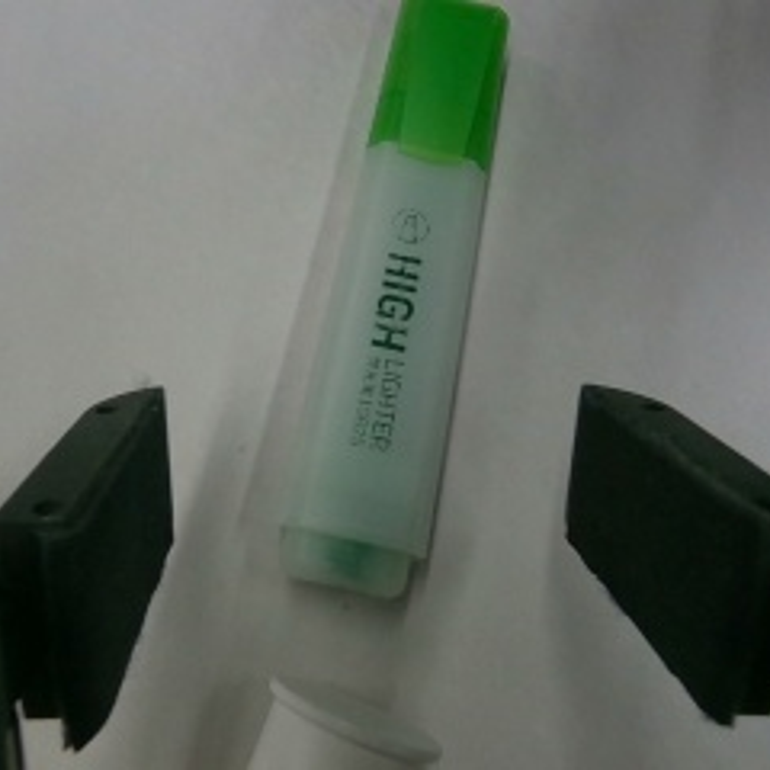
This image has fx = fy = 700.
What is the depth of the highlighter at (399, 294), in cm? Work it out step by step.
Real size: about 2.5 cm
Endpoints: (334, 283), (467, 307)
Apparent size = sqrt((467 - 334)^2 + (307 - 283)^2) = 135 px
Distance from the camera = focal length * real size / apparent size = 700 * 2.5 / 135 = 13.0 cm
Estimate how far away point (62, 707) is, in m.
0.067
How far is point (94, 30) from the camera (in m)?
0.156
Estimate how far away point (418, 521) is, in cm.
11.5
